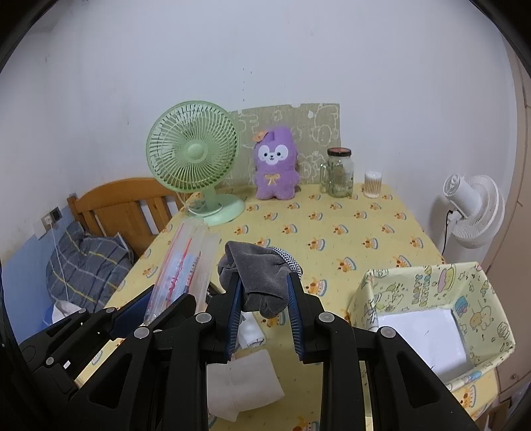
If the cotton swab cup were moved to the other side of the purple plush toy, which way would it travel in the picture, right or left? Left.
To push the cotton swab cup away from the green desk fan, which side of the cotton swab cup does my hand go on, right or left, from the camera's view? Left.
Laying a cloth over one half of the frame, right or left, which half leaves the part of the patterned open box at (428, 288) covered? Right.
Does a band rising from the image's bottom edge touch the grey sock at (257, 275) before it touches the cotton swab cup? Yes.
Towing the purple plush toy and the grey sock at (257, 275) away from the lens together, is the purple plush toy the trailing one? No.
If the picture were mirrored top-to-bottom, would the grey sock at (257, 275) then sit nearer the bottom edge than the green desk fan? No.
